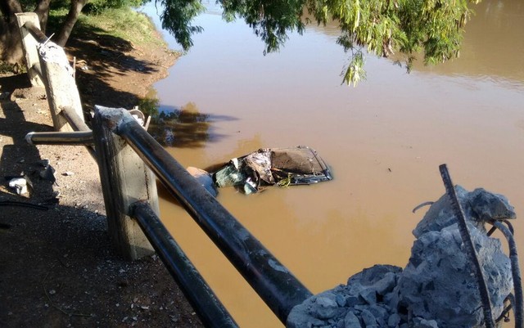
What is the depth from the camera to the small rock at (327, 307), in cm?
95.5
